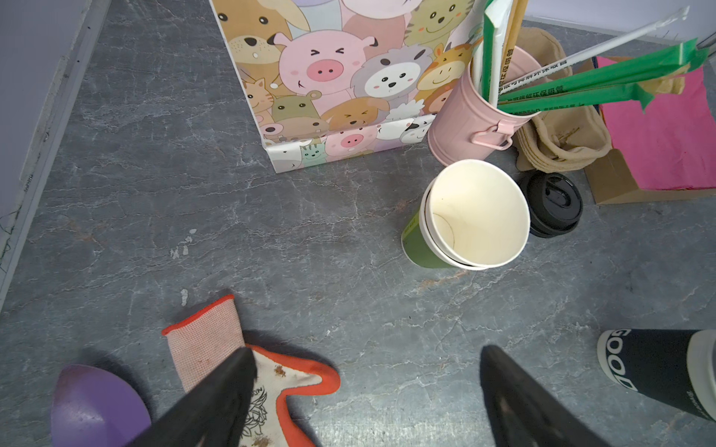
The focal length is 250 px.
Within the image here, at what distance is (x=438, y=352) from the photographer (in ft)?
0.967

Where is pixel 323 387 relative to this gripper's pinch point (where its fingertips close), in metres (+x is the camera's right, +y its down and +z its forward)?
(-0.038, 0.108, 0.159)

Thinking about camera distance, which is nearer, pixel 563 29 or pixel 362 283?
pixel 362 283

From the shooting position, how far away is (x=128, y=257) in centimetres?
27.5

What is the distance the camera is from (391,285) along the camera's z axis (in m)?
0.307

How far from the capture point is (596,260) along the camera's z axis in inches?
14.08

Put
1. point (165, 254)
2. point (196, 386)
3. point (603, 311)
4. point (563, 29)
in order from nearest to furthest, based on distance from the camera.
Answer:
point (196, 386) < point (165, 254) < point (603, 311) < point (563, 29)

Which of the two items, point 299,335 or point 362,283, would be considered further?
point 362,283

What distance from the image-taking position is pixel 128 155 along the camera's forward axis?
30.4 centimetres

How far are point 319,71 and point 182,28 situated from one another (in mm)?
328

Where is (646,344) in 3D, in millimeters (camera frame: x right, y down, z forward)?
(308, 125, 271)

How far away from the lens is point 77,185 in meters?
0.287

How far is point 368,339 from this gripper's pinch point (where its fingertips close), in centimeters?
20.7

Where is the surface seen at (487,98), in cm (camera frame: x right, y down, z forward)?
(13.0, -11.8, 25.8)

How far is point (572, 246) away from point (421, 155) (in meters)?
0.247

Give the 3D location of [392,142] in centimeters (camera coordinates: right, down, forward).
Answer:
(4.3, -9.9, 34.1)

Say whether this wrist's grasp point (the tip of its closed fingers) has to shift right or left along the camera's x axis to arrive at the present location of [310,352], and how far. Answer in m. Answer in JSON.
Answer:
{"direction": "left", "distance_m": 0.056}

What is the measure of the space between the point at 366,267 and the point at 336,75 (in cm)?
19.8

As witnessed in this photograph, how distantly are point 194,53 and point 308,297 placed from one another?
356 millimetres

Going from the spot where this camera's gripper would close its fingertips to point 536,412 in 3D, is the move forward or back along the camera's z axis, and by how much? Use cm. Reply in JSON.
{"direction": "back", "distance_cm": 3.0}

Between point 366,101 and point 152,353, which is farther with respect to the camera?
point 152,353

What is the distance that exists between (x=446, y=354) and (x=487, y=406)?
22.8 cm

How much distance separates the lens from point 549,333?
32.0cm

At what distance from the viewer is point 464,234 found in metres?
0.294

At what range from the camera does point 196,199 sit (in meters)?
0.301

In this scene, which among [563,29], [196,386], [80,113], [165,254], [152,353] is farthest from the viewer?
[563,29]

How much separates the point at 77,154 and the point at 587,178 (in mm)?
696
